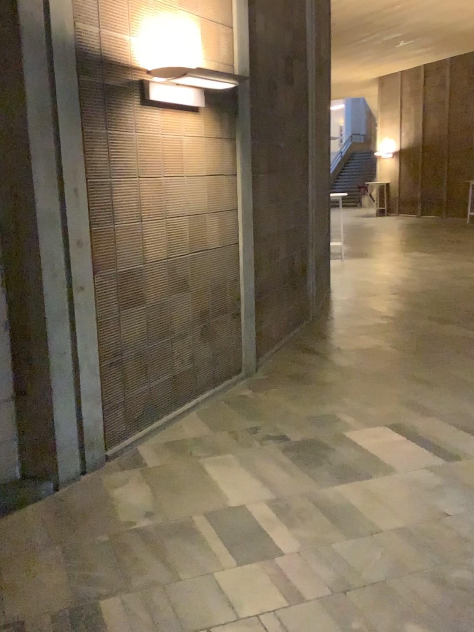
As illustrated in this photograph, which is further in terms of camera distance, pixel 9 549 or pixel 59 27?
pixel 59 27

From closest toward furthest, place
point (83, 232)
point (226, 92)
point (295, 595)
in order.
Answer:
point (295, 595) < point (83, 232) < point (226, 92)

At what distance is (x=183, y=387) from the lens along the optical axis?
4.42 metres

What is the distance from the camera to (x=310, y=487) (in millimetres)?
3363

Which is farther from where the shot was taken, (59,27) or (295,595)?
(59,27)

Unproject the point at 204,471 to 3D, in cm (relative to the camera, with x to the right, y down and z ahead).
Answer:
(-17, 83, 355)

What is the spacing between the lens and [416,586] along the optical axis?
8.36ft

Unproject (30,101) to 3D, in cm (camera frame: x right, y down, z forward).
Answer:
(-97, -101, 305)

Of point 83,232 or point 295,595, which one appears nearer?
point 295,595

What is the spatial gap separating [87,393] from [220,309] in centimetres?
149

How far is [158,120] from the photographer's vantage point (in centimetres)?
389

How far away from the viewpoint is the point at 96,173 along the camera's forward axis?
3462 mm

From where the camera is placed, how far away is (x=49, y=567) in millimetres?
2686

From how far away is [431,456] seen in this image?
370 cm

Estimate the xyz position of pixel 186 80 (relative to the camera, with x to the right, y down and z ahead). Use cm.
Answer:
(-32, -148, 408)

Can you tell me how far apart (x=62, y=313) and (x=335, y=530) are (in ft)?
5.47

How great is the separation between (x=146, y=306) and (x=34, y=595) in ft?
6.03

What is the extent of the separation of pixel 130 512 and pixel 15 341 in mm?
1030

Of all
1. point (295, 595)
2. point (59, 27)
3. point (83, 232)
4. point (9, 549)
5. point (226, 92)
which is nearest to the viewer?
point (295, 595)

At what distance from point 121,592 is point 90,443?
3.91 feet

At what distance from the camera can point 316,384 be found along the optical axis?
4.92m

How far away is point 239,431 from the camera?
13.4 ft

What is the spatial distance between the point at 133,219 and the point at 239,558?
1.96 m
